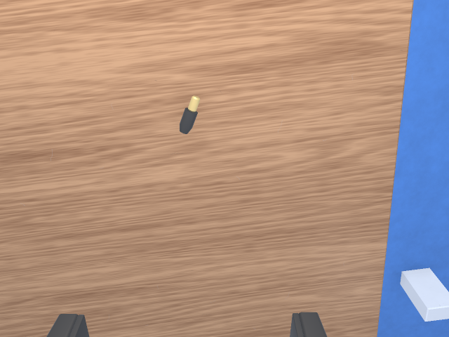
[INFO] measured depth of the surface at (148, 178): 39 centimeters
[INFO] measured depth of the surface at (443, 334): 189 centimeters
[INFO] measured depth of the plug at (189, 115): 35 centimeters
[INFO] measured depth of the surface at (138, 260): 43 centimeters
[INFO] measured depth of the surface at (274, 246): 44 centimeters
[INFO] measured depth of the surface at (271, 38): 33 centimeters
